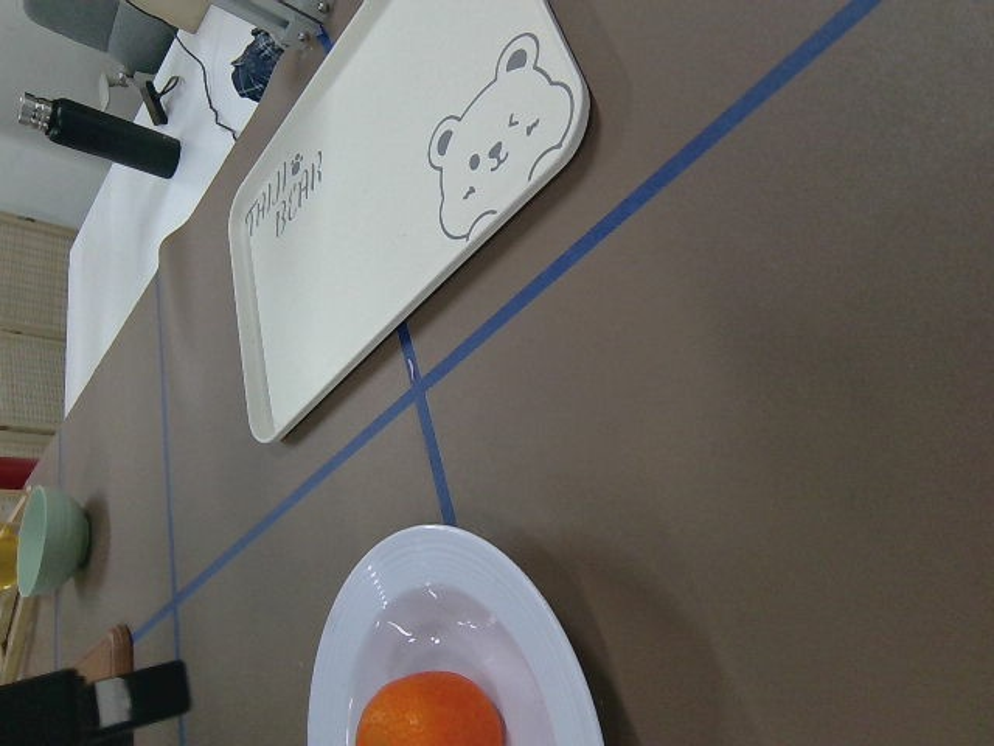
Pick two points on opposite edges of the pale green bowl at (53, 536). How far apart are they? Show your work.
True size: about 12.2 cm
Edges: (53, 488), (53, 589)
Size in the image = 589 - 488 = 101 px
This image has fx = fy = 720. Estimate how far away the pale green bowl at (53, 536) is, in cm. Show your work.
Distance from the camera = focal length * true size / size in the image = 720 * 12.2 / 101 = 87.0 cm
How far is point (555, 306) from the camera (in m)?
0.376
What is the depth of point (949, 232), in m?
0.246
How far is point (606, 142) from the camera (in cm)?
36.6
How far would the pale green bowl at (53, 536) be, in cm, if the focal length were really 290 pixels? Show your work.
Distance from the camera = focal length * true size / size in the image = 290 * 12.2 / 101 = 35.0 cm
